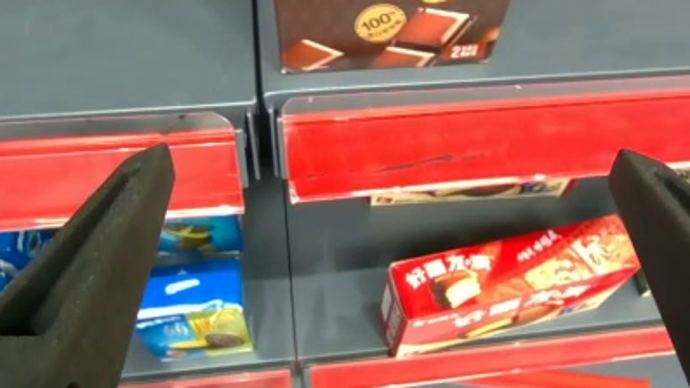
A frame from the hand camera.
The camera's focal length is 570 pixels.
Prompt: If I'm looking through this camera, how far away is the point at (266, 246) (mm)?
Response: Looks like 648 millimetres.

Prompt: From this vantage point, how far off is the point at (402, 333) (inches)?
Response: Looks like 21 inches.

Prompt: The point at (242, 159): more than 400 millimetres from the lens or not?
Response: No

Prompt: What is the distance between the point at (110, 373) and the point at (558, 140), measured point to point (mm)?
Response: About 220 millimetres apart.

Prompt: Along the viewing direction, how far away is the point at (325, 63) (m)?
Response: The depth is 0.24 metres.

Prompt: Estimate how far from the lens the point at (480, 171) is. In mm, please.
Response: Depth: 260 millimetres.

